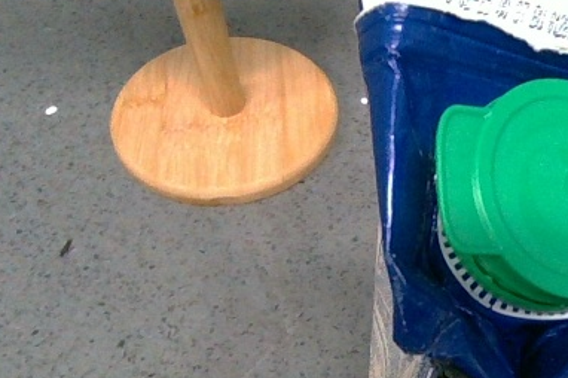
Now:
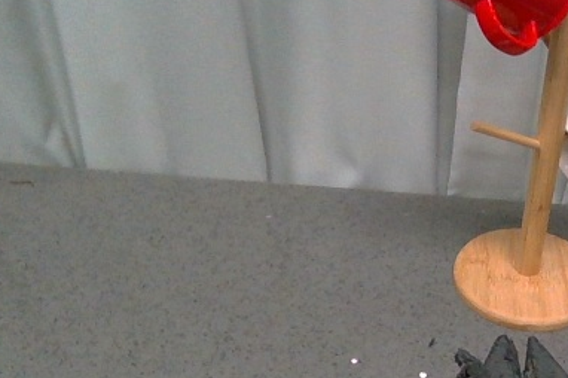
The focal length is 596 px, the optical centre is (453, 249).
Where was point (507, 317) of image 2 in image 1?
[186, 190]
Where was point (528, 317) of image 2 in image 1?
[219, 186]
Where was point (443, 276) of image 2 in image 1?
[100, 130]
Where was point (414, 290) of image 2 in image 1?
[45, 162]
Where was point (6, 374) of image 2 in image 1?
out of view
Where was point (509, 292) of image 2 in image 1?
[192, 148]
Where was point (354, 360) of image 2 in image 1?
out of view
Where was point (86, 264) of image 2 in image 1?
out of view
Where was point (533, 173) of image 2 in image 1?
out of view
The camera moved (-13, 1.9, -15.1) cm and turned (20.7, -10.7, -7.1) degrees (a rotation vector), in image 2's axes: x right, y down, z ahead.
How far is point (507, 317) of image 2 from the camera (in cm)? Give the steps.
Match in image 1: (186, 190)
Lens distortion: small
With the camera's turn undone = (186, 190) rotated by (-20.7, 10.7, 7.1) degrees = (303, 381)
Parallax in x = 303 - 507 = -204 px
Pixels from centre = 303 - 453 = -150 px
Depth = (focal length * move right - pixels from centre * move ahead) / parallax = (596 * (-13) - (-150) * (-15.1)) / (-204) = (-7748 - 2265) / (-204) = -10013 / (-204) = 49.1 cm
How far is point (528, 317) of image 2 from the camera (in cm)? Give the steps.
Match in image 1: (219, 186)
Lens distortion: small
With the camera's turn undone = (219, 186) rotated by (-20.7, 10.7, 7.1) degrees = (333, 381)
Parallax in x = 333 - 528 = -195 px
Pixels from centre = 333 - 453 = -120 px
Depth = (focal length * move right - pixels from centre * move ahead) / parallax = (596 * (-13) - (-120) * (-15.1)) / (-195) = (-7748 - 1812) / (-195) = -9560 / (-195) = 49.0 cm
